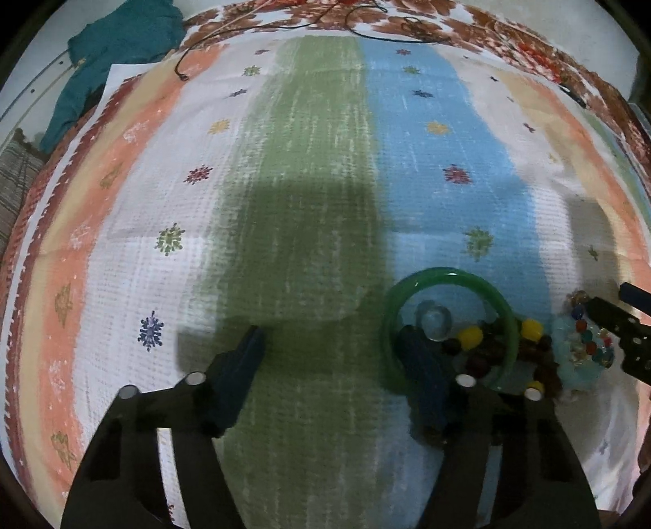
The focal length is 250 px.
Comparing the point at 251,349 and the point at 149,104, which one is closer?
the point at 251,349

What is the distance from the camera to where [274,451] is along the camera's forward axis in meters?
0.092

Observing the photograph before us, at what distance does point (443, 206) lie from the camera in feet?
0.473

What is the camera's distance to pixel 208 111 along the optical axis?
0.655 ft

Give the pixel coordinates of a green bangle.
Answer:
[449,280]

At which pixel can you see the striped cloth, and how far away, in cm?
(318, 162), 16.2 cm

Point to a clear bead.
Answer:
(433, 321)

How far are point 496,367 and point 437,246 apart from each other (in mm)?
77

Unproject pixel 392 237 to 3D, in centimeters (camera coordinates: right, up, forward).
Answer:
(3.7, 1.5, 13.7)

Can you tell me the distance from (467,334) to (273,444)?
0.111m

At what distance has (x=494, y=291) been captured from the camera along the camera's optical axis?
0.379 ft

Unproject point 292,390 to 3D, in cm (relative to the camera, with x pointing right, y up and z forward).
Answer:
(-1.5, -5.8, 10.6)

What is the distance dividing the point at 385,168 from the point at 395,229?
49mm

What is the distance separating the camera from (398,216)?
0.142m

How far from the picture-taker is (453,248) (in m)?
0.132

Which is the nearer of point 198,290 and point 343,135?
point 198,290

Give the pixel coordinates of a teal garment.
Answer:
[113,52]

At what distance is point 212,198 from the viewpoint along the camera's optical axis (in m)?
0.152

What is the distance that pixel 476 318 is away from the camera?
117 mm

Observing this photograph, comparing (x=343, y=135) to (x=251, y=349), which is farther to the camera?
(x=343, y=135)

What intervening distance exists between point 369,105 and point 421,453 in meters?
0.254
